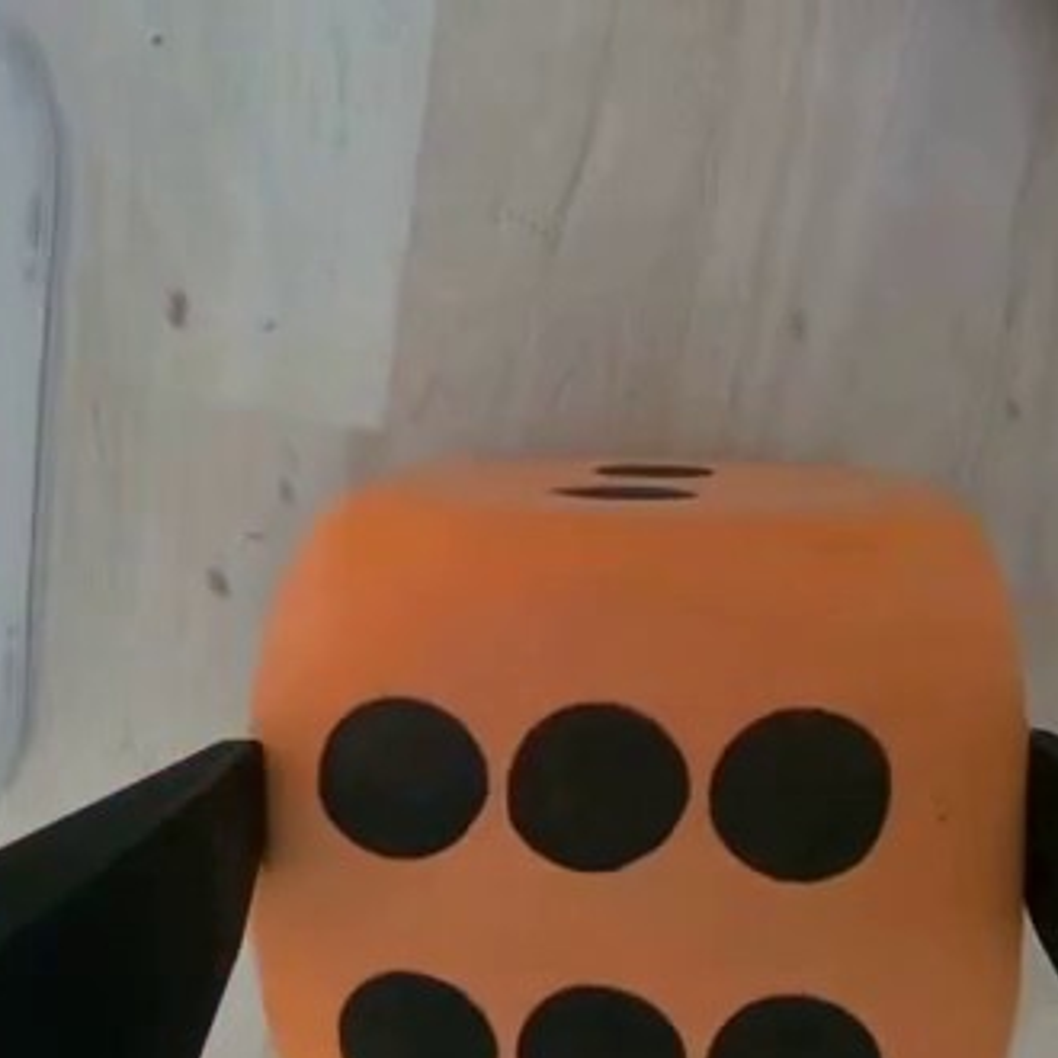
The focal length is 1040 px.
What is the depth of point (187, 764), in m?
0.099
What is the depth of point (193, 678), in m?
0.180
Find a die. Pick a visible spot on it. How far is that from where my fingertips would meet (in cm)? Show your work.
Where the fingertips would meet: at (624, 769), depth ≈ 11.0 cm
Die: at (642, 694), depth ≈ 9.6 cm
Forward = object depth − fingertip depth = 9.6 − 11.0 = -1.4 cm
Right of the fingertips ≈ 0.1 cm
Down from the fingertips ≈ -0.9 cm
Total distance = √(forward² + right² + down²) = √((-1.4)² + 0.1² + (-0.9)²) = 1.7 cm
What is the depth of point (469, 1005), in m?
0.101
